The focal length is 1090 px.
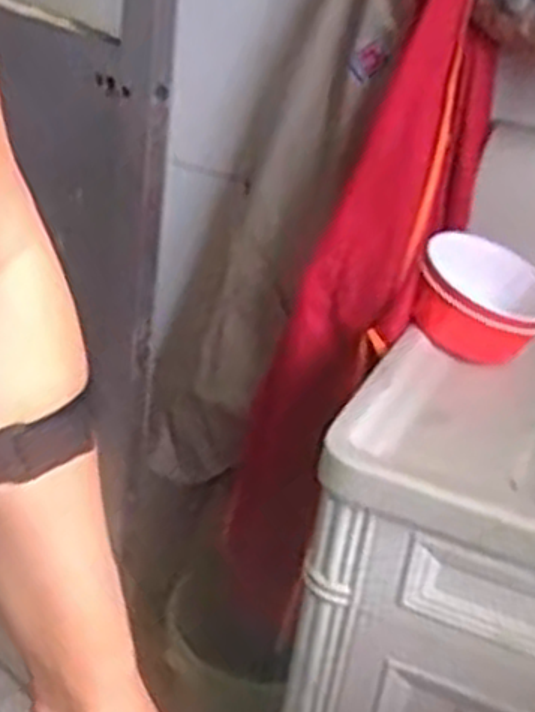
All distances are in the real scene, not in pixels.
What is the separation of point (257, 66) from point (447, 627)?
2.370 feet

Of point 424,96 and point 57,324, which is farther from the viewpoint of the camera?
point 424,96

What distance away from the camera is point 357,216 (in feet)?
3.83

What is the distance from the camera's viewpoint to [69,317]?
1.585ft

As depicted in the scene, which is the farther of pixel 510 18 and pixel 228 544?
pixel 228 544

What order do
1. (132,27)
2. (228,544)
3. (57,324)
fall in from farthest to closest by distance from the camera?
(228,544)
(132,27)
(57,324)

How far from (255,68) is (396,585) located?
27.00 inches

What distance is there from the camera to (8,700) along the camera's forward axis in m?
1.58

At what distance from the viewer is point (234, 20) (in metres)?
1.36

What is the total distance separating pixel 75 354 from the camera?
49.1 cm

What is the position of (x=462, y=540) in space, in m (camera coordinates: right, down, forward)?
(0.160, 0.151, 0.887)

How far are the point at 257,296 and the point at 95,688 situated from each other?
0.81 meters

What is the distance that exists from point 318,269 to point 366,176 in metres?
0.11

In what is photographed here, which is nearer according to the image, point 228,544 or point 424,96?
point 424,96

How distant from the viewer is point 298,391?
1246 millimetres

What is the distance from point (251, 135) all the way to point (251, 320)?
0.743 ft

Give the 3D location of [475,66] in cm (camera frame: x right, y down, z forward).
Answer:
(22.8, -31.6, 120.8)

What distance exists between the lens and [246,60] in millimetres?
1347

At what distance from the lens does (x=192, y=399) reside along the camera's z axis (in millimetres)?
1434

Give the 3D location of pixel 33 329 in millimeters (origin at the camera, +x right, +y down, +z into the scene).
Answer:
(-101, -11, 467)

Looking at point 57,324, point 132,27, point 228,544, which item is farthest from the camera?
point 228,544

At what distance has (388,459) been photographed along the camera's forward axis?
0.94 meters

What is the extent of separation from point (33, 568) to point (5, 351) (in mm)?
111
